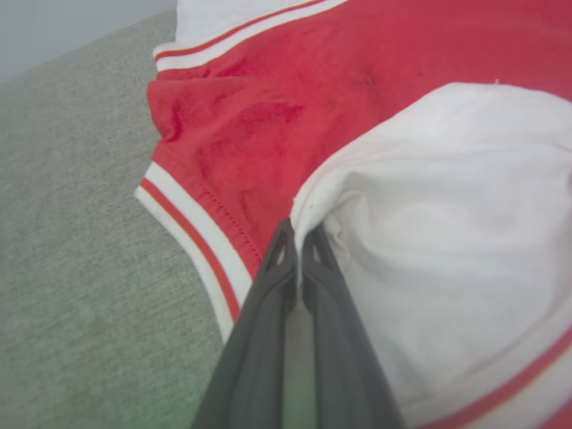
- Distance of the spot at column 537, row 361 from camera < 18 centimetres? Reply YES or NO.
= YES
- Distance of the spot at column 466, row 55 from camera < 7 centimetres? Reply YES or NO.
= NO
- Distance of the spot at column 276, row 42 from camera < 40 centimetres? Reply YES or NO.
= YES
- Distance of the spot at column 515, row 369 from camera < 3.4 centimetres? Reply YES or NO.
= NO
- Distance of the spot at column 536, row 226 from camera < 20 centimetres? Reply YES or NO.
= YES
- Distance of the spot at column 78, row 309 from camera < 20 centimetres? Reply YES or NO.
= YES
